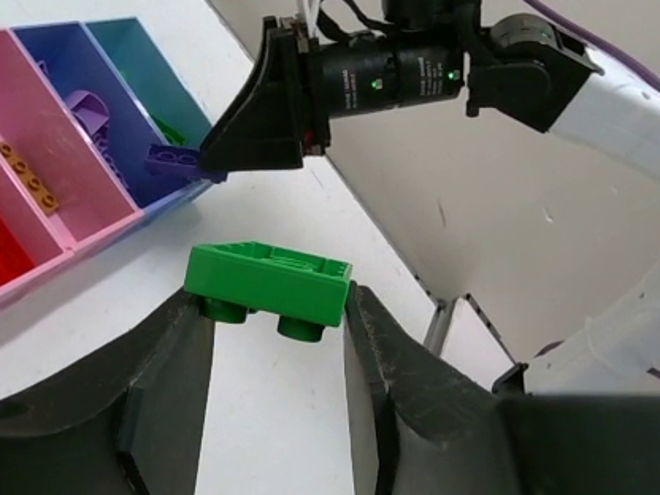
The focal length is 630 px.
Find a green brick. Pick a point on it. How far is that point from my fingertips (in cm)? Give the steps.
Where the fingertips would meet: pixel (278, 298), depth ≈ 14.9 cm
Green brick: pixel (268, 283), depth ≈ 12.1 cm
Forward = object depth - fingertip depth = 12.1 - 14.9 = -2.8 cm
Right of the fingertips ≈ -0.1 cm
Down from the fingertips ≈ -0.6 cm
Total distance = √(forward² + right² + down²) = √((-2.8)² + (-0.1)² + (-0.6)²) = 2.9 cm
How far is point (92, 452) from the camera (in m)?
0.065
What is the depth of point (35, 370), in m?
0.416
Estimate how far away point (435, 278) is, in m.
0.996
